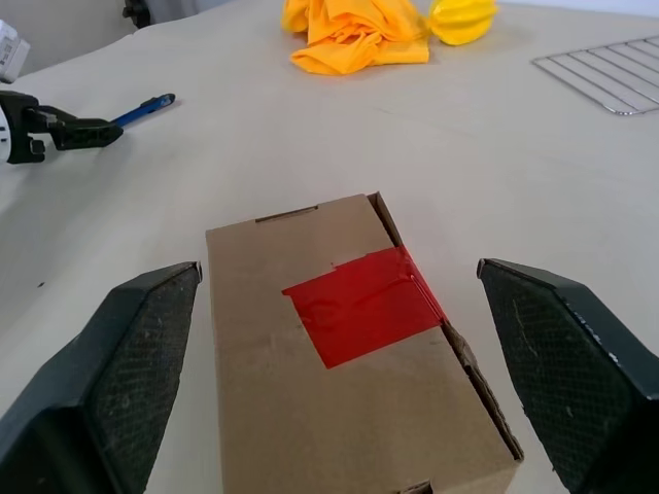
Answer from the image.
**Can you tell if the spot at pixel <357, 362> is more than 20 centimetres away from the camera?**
No.

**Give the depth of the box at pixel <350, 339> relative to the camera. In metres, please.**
That's 0.152 metres.

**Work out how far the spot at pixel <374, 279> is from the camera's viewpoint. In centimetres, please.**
Approximately 17.5 centimetres.

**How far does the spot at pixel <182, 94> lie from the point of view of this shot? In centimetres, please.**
49.4 centimetres, roughly.

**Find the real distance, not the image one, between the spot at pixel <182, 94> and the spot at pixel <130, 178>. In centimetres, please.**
Straight line: 17.5 centimetres.

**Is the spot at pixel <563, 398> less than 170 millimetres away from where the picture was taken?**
Yes.

